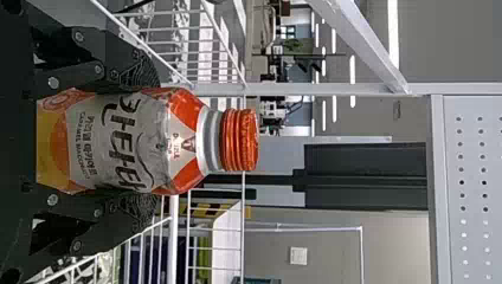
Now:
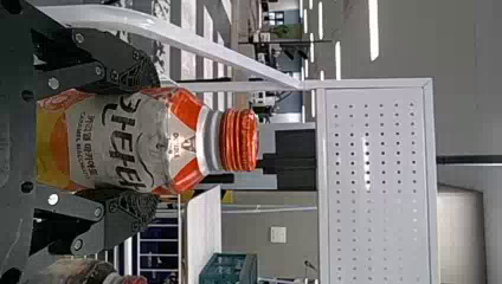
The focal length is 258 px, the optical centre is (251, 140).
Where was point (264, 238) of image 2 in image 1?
[283, 259]
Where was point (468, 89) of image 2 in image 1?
out of view
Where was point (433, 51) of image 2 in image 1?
[463, 65]
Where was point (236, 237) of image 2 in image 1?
[253, 256]
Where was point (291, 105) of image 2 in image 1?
[301, 118]
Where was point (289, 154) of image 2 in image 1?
[317, 170]
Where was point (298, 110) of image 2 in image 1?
[308, 124]
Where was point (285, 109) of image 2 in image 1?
[295, 122]
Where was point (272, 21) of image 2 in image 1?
[284, 35]
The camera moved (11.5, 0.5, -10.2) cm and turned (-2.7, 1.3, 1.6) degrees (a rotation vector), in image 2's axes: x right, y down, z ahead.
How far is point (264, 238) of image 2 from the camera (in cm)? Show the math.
Match in image 1: (283, 259)
Lens distortion: small
Without the rotation = (283, 259) rotated by (2.7, -1.3, -1.6) degrees = (280, 243)
Shift in x = 280 - 264 = 16 px
Pixels from centre = 280 - 251 = 29 px
Depth = (focal length × move right - pixels from centre × move ahead) / shift = (258 × 11.5 - 29 × (-10.2)) / 16 = (2967 - (-295.8)) / 16 = 3262.8 / 16 = 203.9 cm
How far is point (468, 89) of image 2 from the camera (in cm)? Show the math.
Match in image 1: out of view, so can't triangulate
Depth by eye ≈ 200.6 cm
